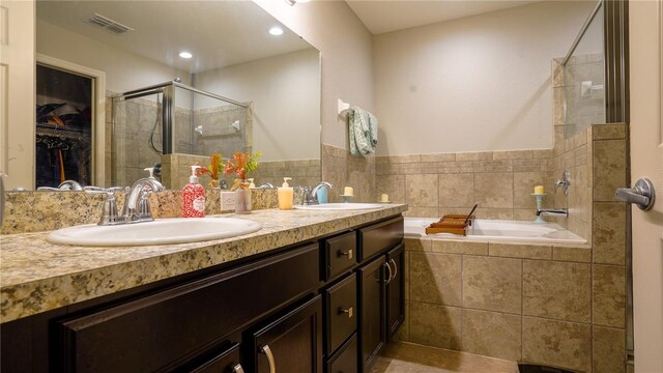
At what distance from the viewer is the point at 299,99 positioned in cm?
200

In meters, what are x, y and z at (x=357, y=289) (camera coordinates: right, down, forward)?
(0.11, 0.42, 1.35)

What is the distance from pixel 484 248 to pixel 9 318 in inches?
81.2

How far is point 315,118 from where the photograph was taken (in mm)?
2145

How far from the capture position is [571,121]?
7.91 feet

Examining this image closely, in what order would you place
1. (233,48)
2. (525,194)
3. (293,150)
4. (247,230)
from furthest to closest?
(525,194), (293,150), (233,48), (247,230)

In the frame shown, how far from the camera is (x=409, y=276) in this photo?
2143mm

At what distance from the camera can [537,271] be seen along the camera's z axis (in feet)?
6.14

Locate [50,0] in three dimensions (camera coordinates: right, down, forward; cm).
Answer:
(-74, -49, 88)

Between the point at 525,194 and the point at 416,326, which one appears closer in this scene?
the point at 416,326

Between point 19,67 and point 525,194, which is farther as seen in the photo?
point 525,194

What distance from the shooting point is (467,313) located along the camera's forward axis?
2008mm

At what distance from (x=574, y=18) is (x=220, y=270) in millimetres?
3316

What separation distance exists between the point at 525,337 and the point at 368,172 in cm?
173

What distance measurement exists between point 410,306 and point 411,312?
0.04m

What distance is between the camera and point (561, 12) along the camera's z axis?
271 centimetres

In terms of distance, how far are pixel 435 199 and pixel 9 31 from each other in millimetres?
2891

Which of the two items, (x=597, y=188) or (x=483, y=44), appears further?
(x=483, y=44)

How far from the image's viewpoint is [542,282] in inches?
73.1

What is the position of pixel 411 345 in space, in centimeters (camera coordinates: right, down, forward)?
(51, 100, 211)

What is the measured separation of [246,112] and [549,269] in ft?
5.97

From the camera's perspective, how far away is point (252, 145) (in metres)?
1.61

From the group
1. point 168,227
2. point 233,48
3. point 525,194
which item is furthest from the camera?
point 525,194
